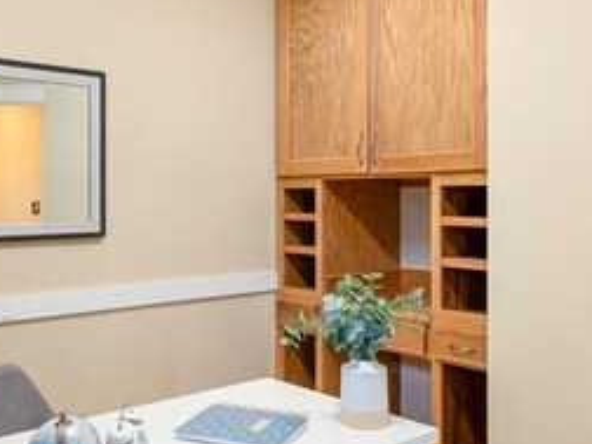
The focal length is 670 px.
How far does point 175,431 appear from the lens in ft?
5.43

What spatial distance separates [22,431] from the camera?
1.83 meters

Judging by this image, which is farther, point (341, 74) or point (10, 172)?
point (341, 74)

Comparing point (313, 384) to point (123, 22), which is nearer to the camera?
point (123, 22)

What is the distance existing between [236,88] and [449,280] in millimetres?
1303

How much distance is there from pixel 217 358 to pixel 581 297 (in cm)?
156

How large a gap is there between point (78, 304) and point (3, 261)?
35 cm

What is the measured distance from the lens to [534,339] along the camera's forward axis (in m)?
2.37

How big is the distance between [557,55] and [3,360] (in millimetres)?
2185

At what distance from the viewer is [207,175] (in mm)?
3027

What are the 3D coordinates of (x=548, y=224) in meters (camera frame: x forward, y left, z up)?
(2.32, -0.83, 0.00)

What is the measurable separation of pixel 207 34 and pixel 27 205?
117 cm

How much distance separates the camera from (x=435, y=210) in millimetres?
2684

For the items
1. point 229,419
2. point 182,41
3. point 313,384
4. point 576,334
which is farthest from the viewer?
point 313,384

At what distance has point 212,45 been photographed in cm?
301

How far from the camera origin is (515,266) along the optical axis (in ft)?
7.91

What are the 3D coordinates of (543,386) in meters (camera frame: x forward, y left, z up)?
(2.36, -0.81, -0.54)

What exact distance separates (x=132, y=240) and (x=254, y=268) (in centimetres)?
71

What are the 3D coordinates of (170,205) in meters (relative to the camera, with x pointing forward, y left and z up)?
(2.88, 0.56, 0.08)

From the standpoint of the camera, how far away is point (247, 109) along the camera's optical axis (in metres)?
3.19

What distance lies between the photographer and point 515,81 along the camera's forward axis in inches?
93.8

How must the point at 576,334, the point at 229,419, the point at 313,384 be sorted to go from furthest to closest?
the point at 313,384 > the point at 576,334 > the point at 229,419

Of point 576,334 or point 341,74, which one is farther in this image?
point 341,74
